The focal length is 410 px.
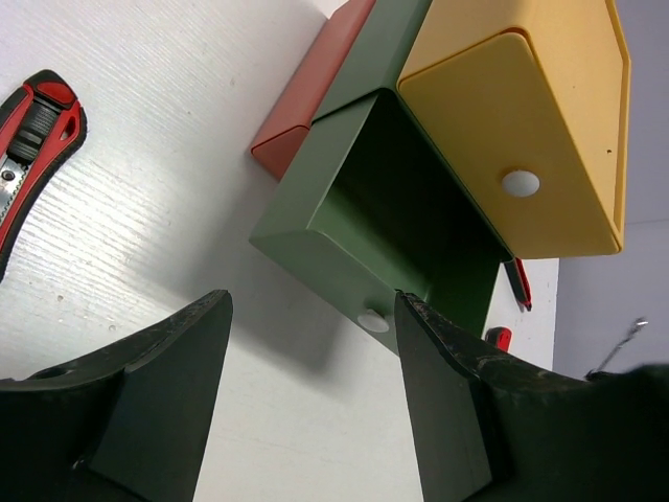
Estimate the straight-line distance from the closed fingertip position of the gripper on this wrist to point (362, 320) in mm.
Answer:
124

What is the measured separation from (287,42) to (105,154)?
0.21 meters

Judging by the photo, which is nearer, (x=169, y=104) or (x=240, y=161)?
(x=169, y=104)

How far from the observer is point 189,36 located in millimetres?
311

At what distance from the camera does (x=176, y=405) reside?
0.10 metres

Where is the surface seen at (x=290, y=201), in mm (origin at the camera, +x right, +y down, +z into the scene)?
(-21, -30, 231)

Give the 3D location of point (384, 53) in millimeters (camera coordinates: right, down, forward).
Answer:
(35, -124, 251)

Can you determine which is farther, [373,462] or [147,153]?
[373,462]

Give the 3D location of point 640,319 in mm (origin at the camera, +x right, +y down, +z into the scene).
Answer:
(611, 126, 791)

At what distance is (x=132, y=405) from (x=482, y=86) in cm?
21.7

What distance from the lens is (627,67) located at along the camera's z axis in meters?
0.35

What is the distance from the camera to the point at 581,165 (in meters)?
0.23

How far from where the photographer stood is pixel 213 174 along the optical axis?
1.034ft

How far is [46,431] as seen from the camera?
0.177 feet

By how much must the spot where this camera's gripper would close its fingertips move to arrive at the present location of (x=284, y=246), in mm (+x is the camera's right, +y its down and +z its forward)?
(-18, -22, 78)

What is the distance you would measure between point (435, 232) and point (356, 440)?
0.701ft

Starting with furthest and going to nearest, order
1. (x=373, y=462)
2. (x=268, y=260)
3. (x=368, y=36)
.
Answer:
(x=373, y=462)
(x=268, y=260)
(x=368, y=36)

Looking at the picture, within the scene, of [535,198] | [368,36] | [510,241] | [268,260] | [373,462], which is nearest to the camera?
[535,198]

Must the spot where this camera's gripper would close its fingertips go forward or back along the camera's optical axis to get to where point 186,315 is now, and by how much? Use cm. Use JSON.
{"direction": "back", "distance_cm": 3.3}

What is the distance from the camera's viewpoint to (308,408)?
1.179 feet

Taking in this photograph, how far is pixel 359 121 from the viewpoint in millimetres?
228

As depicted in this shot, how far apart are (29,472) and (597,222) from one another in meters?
0.31

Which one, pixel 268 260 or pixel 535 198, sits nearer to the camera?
pixel 535 198

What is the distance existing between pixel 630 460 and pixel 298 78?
1.174 feet

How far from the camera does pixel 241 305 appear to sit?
322 millimetres

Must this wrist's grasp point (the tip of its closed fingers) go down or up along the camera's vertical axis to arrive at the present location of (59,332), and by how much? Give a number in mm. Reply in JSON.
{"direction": "down", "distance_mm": 28}

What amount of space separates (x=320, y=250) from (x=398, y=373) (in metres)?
0.28
